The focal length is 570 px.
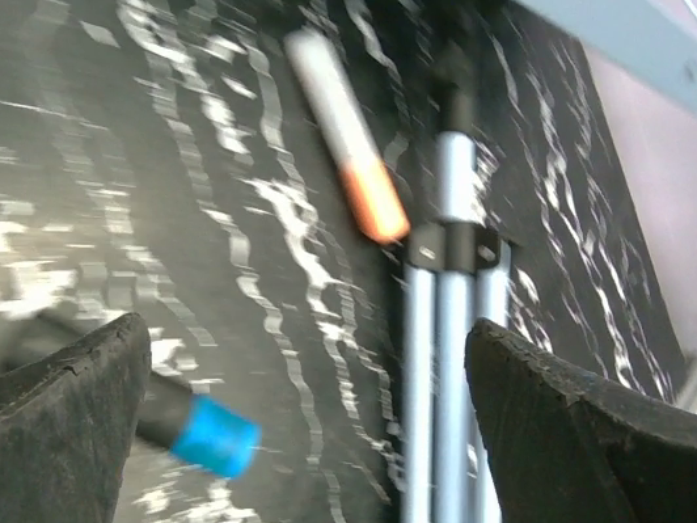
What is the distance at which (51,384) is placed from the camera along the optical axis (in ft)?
0.307

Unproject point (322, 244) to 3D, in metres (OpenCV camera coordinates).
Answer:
(-0.014, -0.009, 0.303)

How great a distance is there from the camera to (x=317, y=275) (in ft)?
0.975

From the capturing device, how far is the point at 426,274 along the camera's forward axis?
31.5 cm

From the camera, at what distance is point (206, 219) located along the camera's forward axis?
0.260 meters

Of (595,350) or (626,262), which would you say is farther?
(626,262)

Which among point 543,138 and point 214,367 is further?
point 543,138

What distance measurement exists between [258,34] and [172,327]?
0.160 metres

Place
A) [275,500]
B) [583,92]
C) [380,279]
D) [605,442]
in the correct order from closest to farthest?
[605,442] → [275,500] → [380,279] → [583,92]

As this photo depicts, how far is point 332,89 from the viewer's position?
30.5 centimetres

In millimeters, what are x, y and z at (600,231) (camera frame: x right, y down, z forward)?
(222, -27, 512)

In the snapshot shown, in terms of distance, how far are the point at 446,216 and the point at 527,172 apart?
0.502ft

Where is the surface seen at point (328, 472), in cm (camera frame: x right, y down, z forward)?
(-1.1, 10.6, 28.3)

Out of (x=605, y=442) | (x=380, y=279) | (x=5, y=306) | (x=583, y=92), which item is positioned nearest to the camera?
(x=605, y=442)

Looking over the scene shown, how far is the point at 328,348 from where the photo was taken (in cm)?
29.5

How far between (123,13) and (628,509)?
26.3 cm

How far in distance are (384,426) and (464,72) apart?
0.208 meters

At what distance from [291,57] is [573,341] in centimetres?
30.9

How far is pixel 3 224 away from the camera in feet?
0.665

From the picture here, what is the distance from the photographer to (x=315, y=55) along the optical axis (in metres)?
0.304

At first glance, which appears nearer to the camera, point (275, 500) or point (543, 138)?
point (275, 500)

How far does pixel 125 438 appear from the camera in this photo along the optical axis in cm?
13.0

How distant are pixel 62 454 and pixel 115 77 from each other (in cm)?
19.1
